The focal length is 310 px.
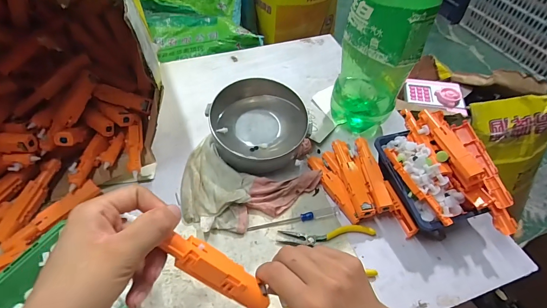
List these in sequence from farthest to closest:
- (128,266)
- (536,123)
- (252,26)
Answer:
(252,26) → (536,123) → (128,266)

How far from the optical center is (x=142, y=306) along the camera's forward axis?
1.120 ft

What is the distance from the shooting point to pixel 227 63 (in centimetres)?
64.2

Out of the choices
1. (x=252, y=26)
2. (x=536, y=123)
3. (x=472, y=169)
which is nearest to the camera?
(x=472, y=169)

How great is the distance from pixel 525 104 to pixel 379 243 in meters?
0.344

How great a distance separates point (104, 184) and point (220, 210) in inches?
6.85

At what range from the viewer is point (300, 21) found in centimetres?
109.5

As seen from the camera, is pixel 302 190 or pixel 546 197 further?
pixel 546 197

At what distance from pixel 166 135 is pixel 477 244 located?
1.596ft

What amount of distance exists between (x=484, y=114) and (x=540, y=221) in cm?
95.5

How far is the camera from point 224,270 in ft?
0.752

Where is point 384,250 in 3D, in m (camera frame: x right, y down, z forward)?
(0.144, 0.125, 0.398)

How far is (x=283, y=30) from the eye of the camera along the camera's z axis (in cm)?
110.4

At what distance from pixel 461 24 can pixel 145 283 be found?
6.940ft

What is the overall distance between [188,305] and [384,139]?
334mm

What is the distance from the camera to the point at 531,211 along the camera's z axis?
1.145 metres

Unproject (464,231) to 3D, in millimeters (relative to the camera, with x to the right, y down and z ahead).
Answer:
(259, 106, 417)

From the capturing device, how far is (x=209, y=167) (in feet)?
1.468

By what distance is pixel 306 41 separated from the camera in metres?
0.713

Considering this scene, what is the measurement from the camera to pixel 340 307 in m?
0.226

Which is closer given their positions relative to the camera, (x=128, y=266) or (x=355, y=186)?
(x=128, y=266)

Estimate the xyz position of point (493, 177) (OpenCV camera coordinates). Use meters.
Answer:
(0.278, 0.029, 0.389)

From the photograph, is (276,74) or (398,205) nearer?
(398,205)
